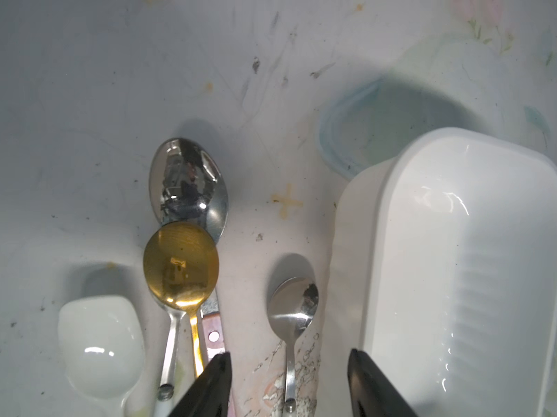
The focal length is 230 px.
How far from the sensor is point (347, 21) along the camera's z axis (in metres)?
0.17

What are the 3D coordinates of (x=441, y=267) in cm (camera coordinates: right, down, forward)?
(14.7, 5.0, 20.0)

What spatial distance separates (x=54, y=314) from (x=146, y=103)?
121 mm

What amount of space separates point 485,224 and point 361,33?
183mm

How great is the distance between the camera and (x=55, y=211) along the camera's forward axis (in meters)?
0.13

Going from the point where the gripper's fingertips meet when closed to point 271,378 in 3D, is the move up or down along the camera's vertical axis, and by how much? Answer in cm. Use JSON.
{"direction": "down", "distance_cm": 6.2}

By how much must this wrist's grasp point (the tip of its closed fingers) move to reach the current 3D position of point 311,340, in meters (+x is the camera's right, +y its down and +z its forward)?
(0.020, 0.041, 0.081)

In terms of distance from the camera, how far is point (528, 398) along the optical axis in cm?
17.4

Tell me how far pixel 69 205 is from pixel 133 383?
0.333 feet

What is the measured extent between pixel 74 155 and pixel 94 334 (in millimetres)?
90

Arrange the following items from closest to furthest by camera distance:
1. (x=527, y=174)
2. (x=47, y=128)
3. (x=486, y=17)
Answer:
(x=47, y=128) → (x=527, y=174) → (x=486, y=17)

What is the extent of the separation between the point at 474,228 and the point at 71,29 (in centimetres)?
31.4

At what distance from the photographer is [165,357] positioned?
13.6 centimetres

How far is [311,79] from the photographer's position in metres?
0.17

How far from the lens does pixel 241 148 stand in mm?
156

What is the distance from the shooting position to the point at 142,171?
0.465 ft

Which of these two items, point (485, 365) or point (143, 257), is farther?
point (485, 365)

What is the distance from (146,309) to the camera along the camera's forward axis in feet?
0.47

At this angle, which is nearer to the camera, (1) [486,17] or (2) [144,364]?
(2) [144,364]

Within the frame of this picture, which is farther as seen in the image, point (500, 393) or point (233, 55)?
point (500, 393)

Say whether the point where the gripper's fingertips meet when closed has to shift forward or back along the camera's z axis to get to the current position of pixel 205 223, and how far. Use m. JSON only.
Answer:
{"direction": "forward", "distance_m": 0.043}

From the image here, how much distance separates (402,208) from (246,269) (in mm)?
133

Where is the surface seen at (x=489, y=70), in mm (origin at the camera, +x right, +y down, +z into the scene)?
(193, -118, 208)

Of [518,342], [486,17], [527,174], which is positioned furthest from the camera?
[486,17]

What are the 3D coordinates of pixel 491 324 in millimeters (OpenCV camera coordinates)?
(191, 98, 195)

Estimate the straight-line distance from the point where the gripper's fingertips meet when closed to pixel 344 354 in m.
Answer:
0.06

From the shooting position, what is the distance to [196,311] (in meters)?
0.14
